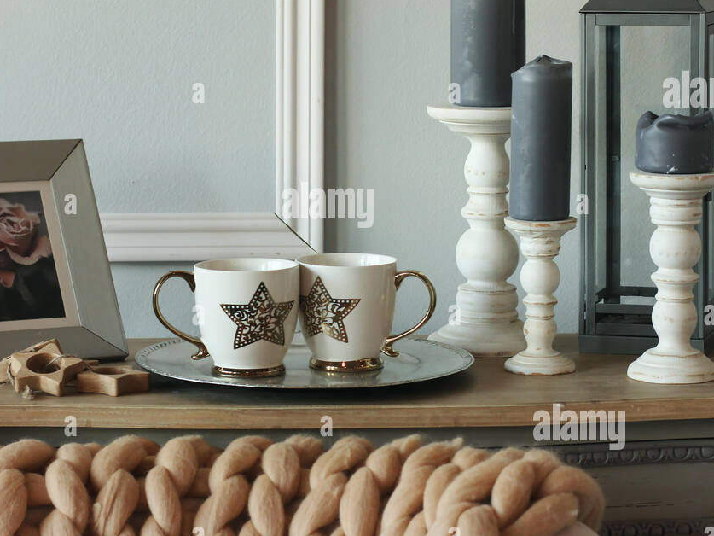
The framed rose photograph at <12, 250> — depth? 164.7 centimetres
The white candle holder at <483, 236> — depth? 169.4 centimetres
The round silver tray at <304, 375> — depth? 155.8 centimetres
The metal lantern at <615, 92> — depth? 165.7 centimetres
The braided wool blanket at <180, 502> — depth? 118.4 centimetres
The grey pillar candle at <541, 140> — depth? 158.5 centimetres
